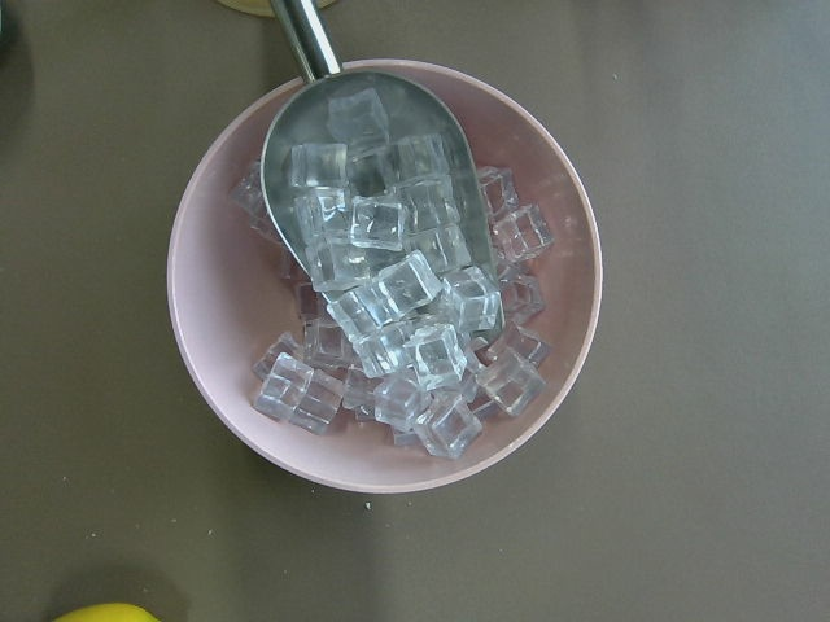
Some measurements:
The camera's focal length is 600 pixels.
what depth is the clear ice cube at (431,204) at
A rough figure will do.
11 in
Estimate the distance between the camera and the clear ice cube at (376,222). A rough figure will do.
11 in
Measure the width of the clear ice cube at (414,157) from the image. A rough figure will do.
1 in
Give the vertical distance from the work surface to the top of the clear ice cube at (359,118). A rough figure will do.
4 in
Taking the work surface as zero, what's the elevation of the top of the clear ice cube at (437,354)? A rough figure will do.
4 in
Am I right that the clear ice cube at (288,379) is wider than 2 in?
No
